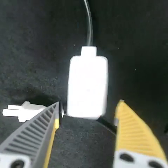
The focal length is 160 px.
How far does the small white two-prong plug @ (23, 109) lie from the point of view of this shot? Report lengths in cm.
Roughly 13.3 cm.

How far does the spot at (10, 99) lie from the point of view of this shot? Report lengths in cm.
Roughly 14.9 cm.

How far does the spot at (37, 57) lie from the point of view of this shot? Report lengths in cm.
Roughly 13.3 cm.

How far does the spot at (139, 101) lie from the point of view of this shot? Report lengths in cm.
Roughly 15.7 cm.

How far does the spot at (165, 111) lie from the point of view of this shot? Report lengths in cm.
Roughly 16.3 cm.

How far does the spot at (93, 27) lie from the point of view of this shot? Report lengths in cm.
Roughly 12.6 cm.

